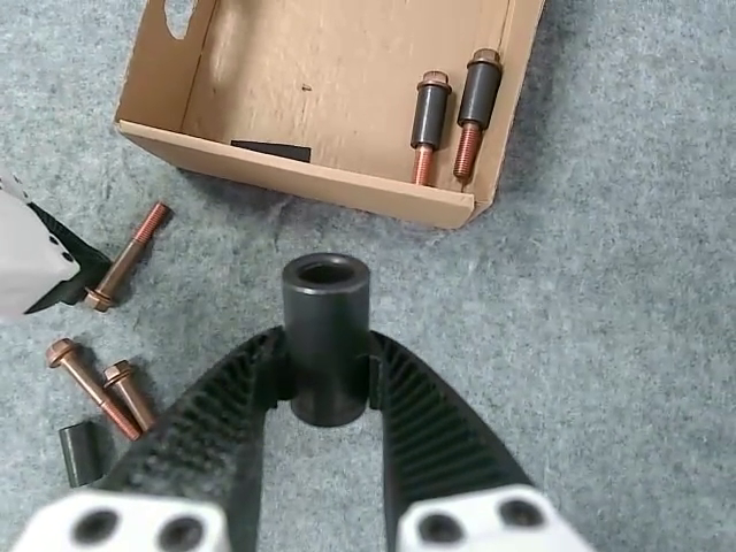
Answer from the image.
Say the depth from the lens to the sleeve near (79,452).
0.307 meters.

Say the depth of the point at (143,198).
0.331 meters.

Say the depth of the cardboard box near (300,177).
0.268 meters.

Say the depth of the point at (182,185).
0.329 meters.

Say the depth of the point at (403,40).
0.327 meters.

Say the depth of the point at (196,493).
0.081 meters.

